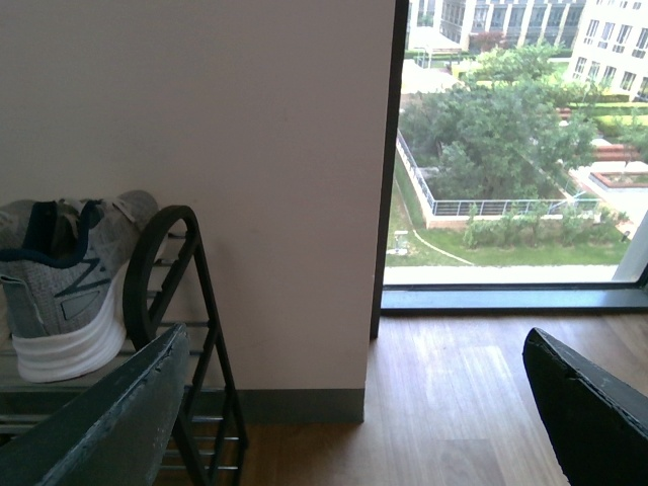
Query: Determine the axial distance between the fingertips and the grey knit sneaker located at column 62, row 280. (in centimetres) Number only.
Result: 19.4
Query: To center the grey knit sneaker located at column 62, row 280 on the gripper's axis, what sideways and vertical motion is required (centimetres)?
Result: left by 22.4, down by 11.8
